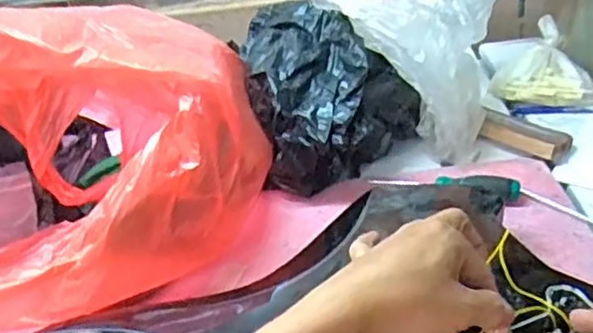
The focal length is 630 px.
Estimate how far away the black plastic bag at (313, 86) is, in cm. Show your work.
Opposite edges: (304, 1), (352, 178)
Real span ~ 19.5 cm
Span in pixels = sqrt((352 - 304)**2 + (178 - 1)**2) = 183 px
Depth = focal length * real span / span in pixels = 630 * 19.5 / 183 = 67.1 cm
